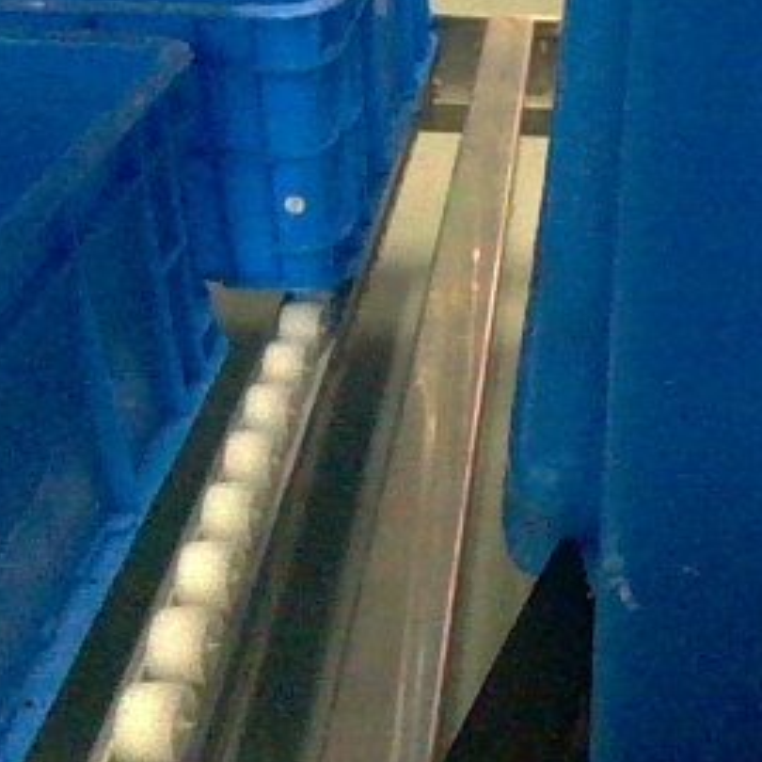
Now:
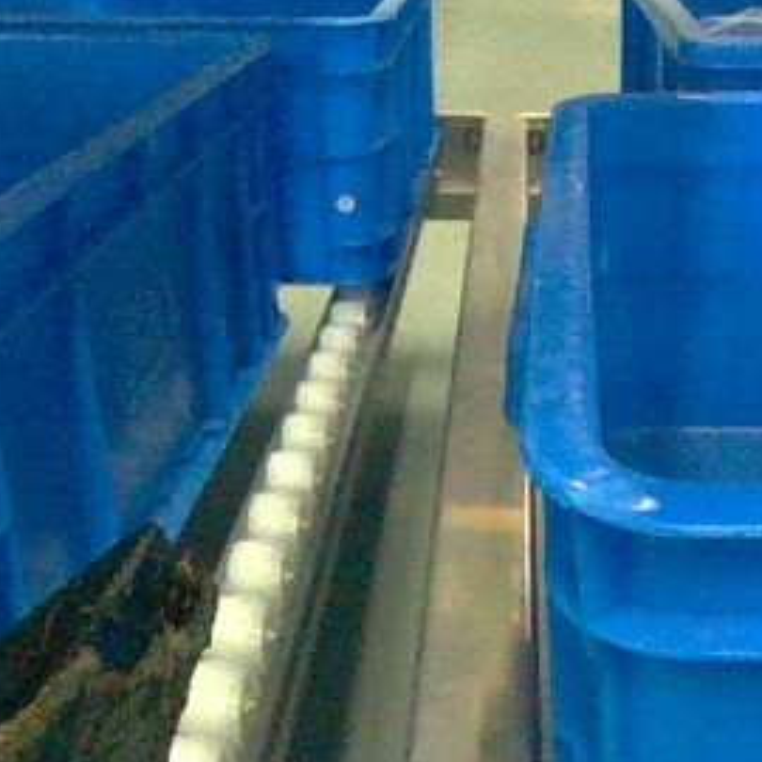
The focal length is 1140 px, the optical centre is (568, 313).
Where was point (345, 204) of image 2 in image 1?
[294, 205]
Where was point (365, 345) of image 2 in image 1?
[315, 366]
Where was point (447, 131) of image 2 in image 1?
[445, 33]
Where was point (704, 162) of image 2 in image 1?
hidden
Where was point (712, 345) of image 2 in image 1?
hidden
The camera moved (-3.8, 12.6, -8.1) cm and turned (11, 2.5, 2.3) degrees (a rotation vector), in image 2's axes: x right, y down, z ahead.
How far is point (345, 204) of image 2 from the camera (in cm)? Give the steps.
Same point in image 1: (294, 205)
Lens distortion: small
Without the rotation = (294, 205) rotated by (-11, -2.5, -2.3) degrees = (241, 437)
Parallax in y = 437 - 204 = 233 px
Pixels from centre = 437 - 313 = 124 px
Depth = (focal length * move down - pixels from centre * move ahead) / parallax = (1140 * 12.6 - 124 * (-8.1)) / 233 = (14364 - (-1004.4)) / 233 = 15368.4 / 233 = 66.0 cm
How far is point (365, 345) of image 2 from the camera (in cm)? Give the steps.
Same point in image 1: (315, 366)
Lens distortion: small
Without the rotation = (315, 366) rotated by (-11, -2.5, -2.3) degrees = (261, 604)
Parallax in y = 604 - 345 = 259 px
Pixels from centre = 604 - 313 = 291 px
Depth = (focal length * move down - pixels from centre * move ahead) / parallax = (1140 * 12.6 - 291 * (-8.1)) / 259 = (14364 - (-2357.1)) / 259 = 16721.1 / 259 = 64.6 cm
